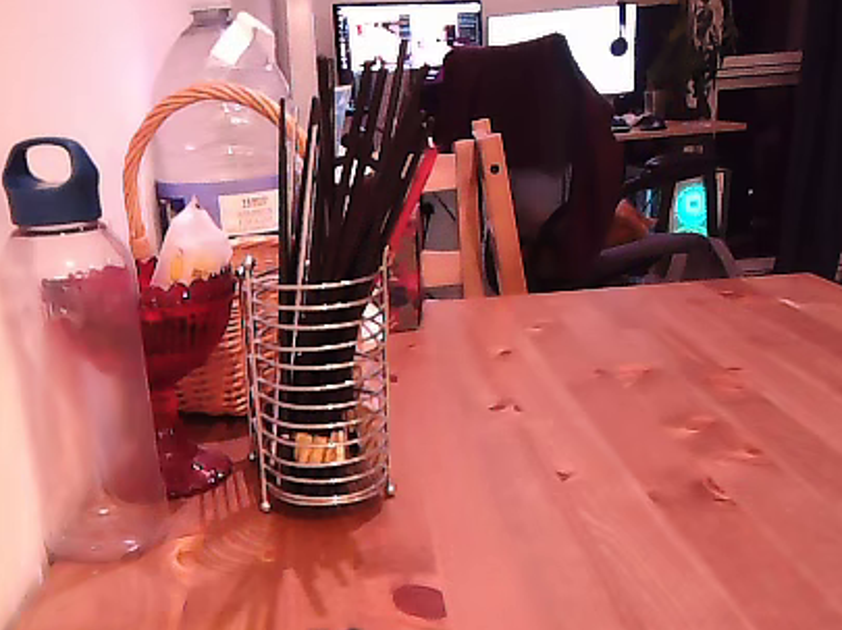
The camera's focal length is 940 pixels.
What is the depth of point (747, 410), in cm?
73.0
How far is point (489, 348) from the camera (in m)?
0.969
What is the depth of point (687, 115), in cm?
318.2
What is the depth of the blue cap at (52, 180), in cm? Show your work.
Physical span ≈ 5.0 cm
Endpoints: (3, 184), (98, 178)
Span in pixels = √((98 − 3)² + (184 − 178)²) = 95 px
Depth = focal length × physical span / span in pixels = 940 × 5.0 / 95 = 49.5 cm
